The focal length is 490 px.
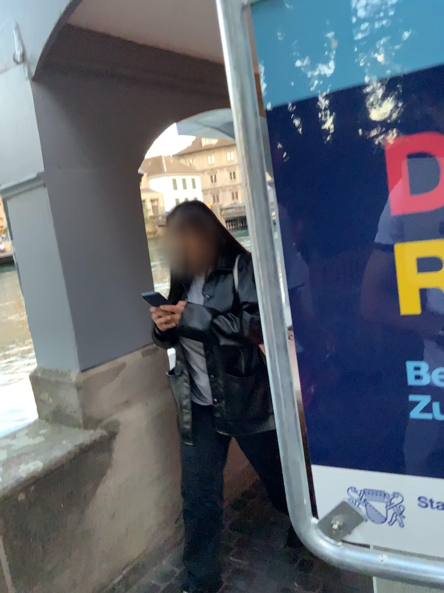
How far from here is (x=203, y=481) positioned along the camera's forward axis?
186 centimetres

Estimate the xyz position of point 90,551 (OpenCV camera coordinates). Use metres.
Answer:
(-0.49, 0.97, 1.83)

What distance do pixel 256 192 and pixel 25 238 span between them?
172 cm

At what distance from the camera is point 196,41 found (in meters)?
2.18

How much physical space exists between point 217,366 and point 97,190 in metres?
0.85

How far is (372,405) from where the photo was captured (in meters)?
0.52

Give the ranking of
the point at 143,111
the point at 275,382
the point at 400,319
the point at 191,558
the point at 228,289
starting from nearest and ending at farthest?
the point at 400,319 < the point at 275,382 < the point at 228,289 < the point at 191,558 < the point at 143,111

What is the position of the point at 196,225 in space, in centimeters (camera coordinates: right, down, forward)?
(-9, -23, 175)

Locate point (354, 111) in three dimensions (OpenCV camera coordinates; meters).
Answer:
(0.13, -0.17, 0.47)

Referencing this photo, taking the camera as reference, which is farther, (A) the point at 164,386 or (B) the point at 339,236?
(A) the point at 164,386

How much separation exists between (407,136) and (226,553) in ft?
6.66

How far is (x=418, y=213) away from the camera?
461 mm

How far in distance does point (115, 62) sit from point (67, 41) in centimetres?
25

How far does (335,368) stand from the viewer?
527 millimetres

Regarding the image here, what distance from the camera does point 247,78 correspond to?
491 mm

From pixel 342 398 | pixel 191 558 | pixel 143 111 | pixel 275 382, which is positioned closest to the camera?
pixel 342 398

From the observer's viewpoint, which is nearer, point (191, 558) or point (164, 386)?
point (191, 558)

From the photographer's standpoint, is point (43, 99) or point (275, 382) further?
point (43, 99)

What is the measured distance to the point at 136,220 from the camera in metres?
2.17

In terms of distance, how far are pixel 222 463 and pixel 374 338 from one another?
192cm

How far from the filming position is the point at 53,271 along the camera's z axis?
1.88 metres

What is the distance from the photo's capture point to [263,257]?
54cm

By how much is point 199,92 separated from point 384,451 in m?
2.20
